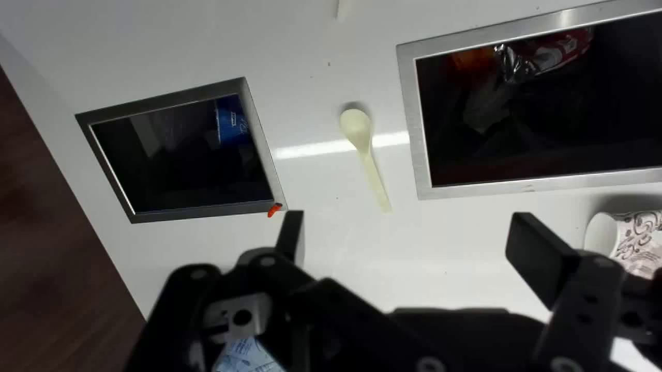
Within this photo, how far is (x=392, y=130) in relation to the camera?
44.4 centimetres

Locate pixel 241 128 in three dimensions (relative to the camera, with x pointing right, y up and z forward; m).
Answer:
(-0.120, 0.077, 0.494)

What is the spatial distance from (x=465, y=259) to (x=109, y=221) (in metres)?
0.573

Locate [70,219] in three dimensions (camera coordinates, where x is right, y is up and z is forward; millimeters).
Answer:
(-446, -54, 643)

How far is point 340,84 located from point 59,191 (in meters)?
0.518

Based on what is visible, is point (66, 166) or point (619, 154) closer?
point (619, 154)

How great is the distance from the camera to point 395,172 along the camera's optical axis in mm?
468

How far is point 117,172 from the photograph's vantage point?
58.8cm

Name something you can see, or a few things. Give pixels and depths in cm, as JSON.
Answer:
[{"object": "printed paper cup", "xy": [602, 235], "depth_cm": 41.0}, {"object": "off-white countertop", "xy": [310, 46], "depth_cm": 42.3}, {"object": "bin", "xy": [416, 124], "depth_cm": 43.2}, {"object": "red wrapper", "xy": [556, 55], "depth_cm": 55.1}, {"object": "red scrap", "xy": [274, 209], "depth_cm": 53.2}]

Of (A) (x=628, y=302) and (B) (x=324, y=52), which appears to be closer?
(A) (x=628, y=302)

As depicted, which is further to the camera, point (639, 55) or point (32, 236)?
point (32, 236)

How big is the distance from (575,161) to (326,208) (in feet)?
0.993

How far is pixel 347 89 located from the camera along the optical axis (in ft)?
1.428

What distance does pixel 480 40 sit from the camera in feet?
1.240

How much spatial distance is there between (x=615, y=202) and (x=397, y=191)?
0.784ft

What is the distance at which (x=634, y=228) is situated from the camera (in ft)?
1.259

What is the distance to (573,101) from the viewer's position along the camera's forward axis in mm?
589

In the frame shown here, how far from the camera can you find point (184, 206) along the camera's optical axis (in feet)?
1.922
